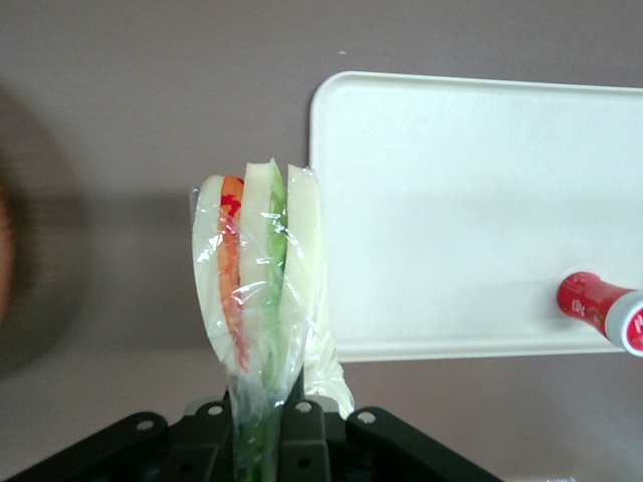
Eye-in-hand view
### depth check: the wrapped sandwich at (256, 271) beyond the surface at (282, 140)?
no

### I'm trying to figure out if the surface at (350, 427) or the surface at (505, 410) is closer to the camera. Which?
surface at (350, 427)

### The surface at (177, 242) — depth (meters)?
0.349

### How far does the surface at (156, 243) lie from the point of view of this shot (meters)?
0.347

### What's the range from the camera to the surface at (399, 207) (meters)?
0.363

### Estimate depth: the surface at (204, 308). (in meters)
0.136

